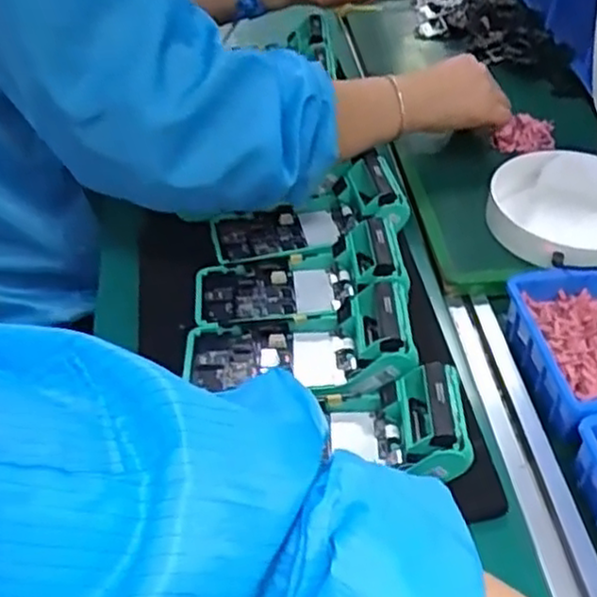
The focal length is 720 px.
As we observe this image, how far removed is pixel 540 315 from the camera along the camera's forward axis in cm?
56.5

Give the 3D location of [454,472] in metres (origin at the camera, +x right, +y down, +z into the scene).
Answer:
(0.098, 0.110, 0.442)

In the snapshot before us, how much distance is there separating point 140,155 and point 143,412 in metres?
0.341

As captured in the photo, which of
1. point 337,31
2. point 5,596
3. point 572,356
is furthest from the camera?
point 337,31

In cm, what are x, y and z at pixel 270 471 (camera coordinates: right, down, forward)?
(-1.0, 5.9, 24.1)

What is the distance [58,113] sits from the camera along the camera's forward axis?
56.0 centimetres

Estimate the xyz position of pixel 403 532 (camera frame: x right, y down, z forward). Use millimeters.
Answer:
(39, 87, 258)

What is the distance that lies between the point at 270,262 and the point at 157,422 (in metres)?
0.395

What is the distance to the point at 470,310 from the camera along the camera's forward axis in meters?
0.622

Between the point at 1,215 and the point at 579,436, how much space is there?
55.8 centimetres

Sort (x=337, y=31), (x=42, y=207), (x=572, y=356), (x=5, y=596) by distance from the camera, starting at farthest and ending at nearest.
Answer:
(x=337, y=31)
(x=42, y=207)
(x=572, y=356)
(x=5, y=596)

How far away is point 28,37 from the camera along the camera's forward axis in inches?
20.76

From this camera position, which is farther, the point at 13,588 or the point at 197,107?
the point at 197,107

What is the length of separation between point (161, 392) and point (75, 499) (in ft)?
0.138

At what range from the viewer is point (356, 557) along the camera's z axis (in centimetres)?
24.6

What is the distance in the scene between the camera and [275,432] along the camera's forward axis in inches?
9.99

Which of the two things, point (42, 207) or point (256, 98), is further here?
point (42, 207)

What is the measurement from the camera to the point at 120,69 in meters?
0.518

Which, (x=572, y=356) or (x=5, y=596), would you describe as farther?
(x=572, y=356)

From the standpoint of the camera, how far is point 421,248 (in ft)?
2.101

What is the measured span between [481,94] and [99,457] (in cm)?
60.9

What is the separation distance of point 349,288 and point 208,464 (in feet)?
1.204

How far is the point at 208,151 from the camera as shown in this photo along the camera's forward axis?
549mm
